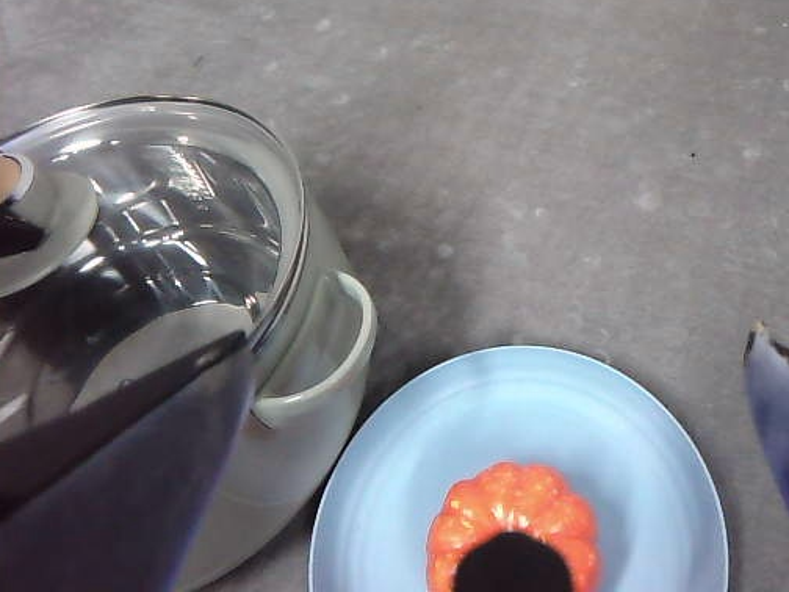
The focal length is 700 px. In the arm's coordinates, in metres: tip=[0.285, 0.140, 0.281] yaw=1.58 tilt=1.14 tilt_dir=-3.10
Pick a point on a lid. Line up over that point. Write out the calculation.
Lid: at (149, 215)
Spot straight below the gripper: below the picture
Error right in the picture ≈ -0.222 m
Error up in the picture ≈ 0.218 m
Picture right, in the arm's axes = (cos(yaw), sin(yaw)) = (cos(1.58), sin(1.58)) = (-0.009, 1.000)
Picture up, in the arm's axes = (-sin(yaw), cos(yaw)) = (-1.000, -0.009)
Move = error right × picture right + error up × picture up = -0.222 × (-0.009, 1.000) + 0.218 × (-1.000, -0.009) = (-0.216, -0.224) m
Goal = tip + move = (0.285, 0.140) + (-0.216, -0.224) = (0.069, -0.084) m
Length of the move = √((-0.216)² + (-0.224)²) = 0.311 m
Lined up already (within 0.02 m)? 0.311 ≥ 0.02, so no
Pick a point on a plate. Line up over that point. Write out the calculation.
Plate: at (528, 404)
Spot straight below the gripper: below the picture
Error right in the picture ≈ -0.001 m
Error up in the picture ≈ 0.126 m
Picture right, in the arm's axes = (cos(yaw), sin(yaw)) = (cos(1.58), sin(1.58)) = (-0.009, 1.000)
Picture up, in the arm's axes = (-sin(yaw), cos(yaw)) = (-1.000, -0.009)
Move = error right × picture right + error up × picture up = -0.001 × (-0.009, 1.000) + 0.126 × (-1.000, -0.009) = (-0.126, -0.002) m
Goal = tip + move = (0.285, 0.140) + (-0.126, -0.002) = (0.159, 0.138) m
Length of the move = √((-0.126)² + (-0.002)²) = 0.126 m
Lined up already (within 0.02 m)? 0.126 ≥ 0.02, so no
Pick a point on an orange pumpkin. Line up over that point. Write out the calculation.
Orange pumpkin: at (511, 497)
Spot straight below the gripper: below the picture
Error right in the picture ≈ -0.008 m
Error up in the picture ≈ 0.055 m
Picture right, in the arm's axes = (cos(yaw), sin(yaw)) = (cos(1.58), sin(1.58)) = (-0.009, 1.000)
Picture up, in the arm's axes = (-sin(yaw), cos(yaw)) = (-1.000, -0.009)
Move = error right × picture right + error up × picture up = -0.008 × (-0.009, 1.000) + 0.055 × (-1.000, -0.009) = (-0.055, -0.008) m
Goal = tip + move = (0.285, 0.140) + (-0.055, -0.008) = (0.230, 0.132) m
Length of the move = √((-0.055)² + (-0.008)²) = 0.056 m
Lined up already (within 0.02 m)? 0.056 ≥ 0.02, so no
